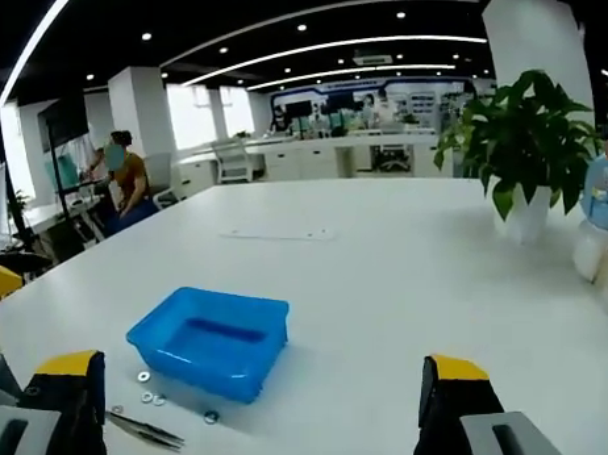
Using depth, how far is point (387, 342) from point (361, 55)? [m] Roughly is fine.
5.6 metres

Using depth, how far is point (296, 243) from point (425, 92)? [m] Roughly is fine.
5.5 metres

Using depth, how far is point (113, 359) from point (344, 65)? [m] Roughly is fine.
6.0 metres

